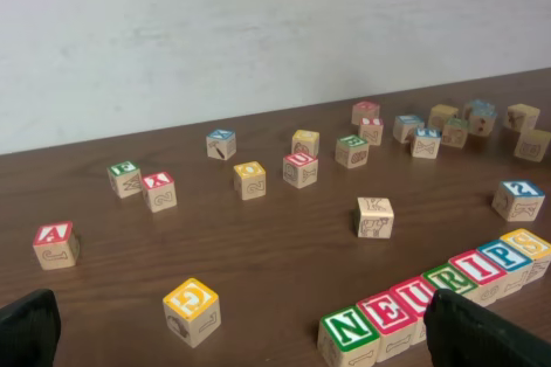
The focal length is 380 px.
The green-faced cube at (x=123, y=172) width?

3.3 centimetres.

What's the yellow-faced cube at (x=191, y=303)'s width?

4.1 centimetres.

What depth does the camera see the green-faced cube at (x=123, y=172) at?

43.8 centimetres.

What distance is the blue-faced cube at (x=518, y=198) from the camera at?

36.4 centimetres.

